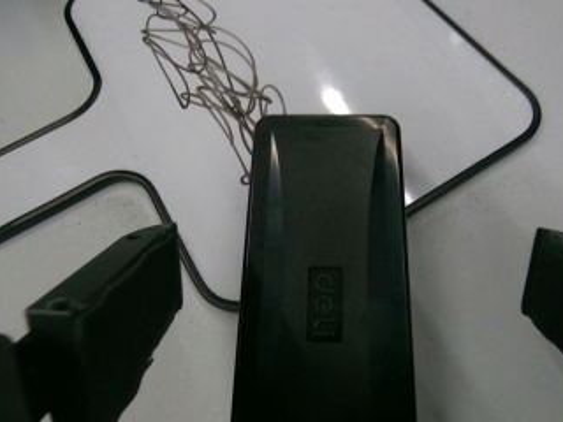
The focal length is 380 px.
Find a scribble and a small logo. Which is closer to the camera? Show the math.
Scribble: at (203, 57), depth: about 18.6 cm
Small logo: at (324, 276), depth: about 11.1 cm
Depths: 11.1 < 18.6
Closer: small logo
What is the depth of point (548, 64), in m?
0.175
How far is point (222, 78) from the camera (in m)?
0.180
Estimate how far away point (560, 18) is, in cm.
18.6
